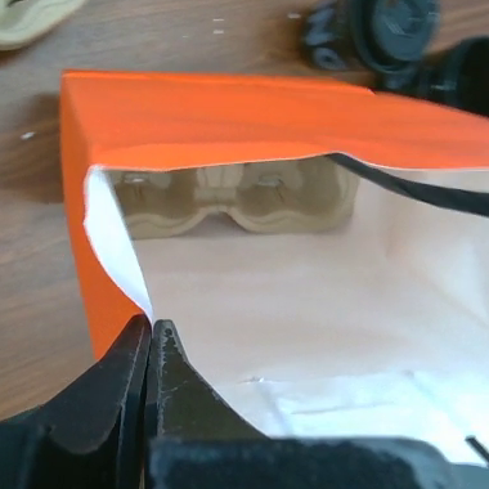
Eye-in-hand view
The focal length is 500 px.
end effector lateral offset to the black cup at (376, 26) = 16.4 cm to the right.
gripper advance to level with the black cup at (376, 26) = 30.3 cm.
